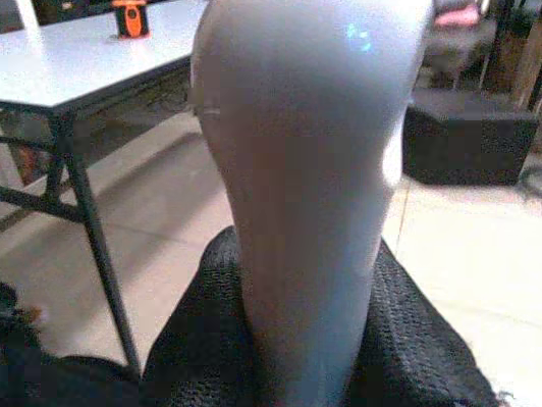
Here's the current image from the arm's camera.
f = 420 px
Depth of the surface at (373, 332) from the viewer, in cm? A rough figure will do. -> Maybe 6 centimetres.
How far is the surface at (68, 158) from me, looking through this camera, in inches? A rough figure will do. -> Roughly 24 inches.
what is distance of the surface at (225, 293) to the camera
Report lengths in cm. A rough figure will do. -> Roughly 6 centimetres from the viewpoint.
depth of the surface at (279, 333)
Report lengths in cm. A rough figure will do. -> It's 6 centimetres away.
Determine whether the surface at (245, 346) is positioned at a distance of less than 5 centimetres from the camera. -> no
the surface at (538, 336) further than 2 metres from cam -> no
